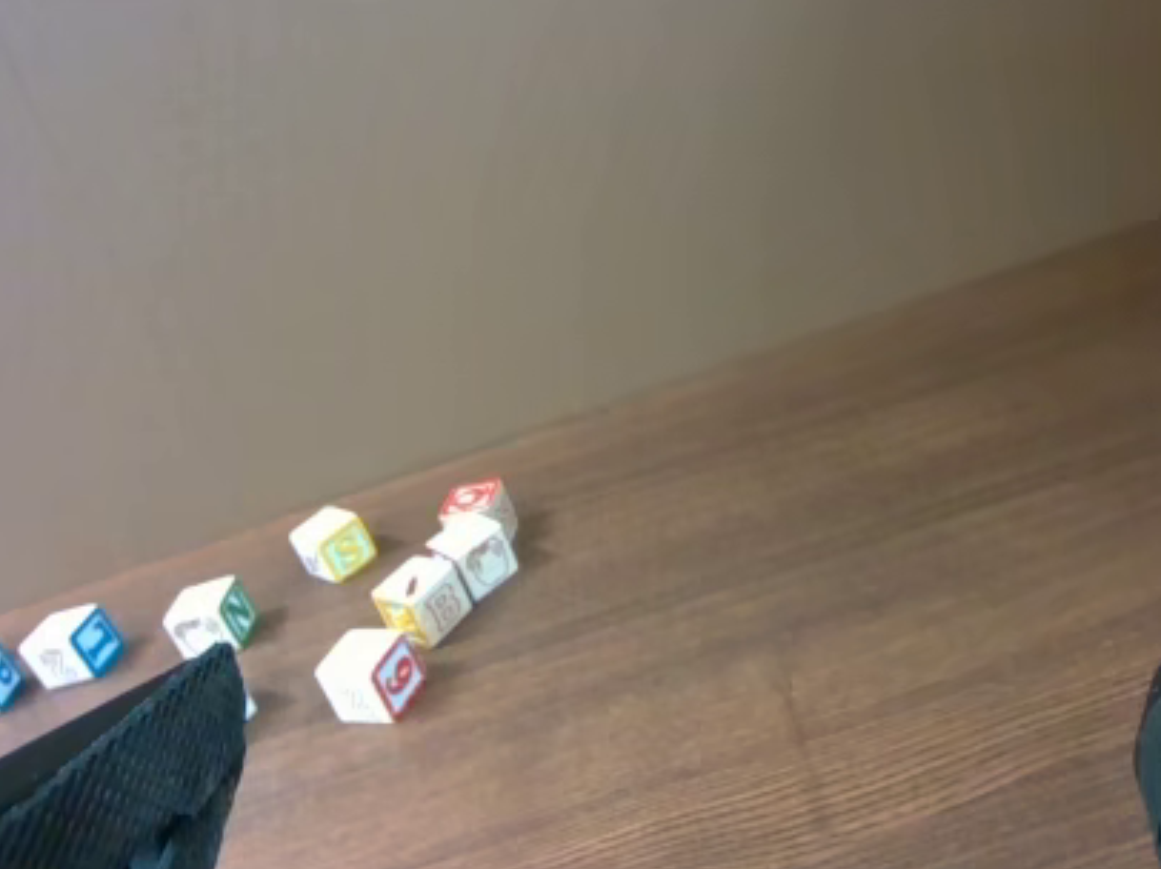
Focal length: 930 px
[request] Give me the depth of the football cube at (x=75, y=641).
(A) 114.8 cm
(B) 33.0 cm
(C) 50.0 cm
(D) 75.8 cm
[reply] C
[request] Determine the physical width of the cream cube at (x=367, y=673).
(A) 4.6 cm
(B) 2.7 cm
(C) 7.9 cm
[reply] A
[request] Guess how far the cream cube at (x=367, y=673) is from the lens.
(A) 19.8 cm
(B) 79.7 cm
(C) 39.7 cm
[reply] C
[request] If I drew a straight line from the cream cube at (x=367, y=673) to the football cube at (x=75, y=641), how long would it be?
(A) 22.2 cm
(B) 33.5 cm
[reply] A
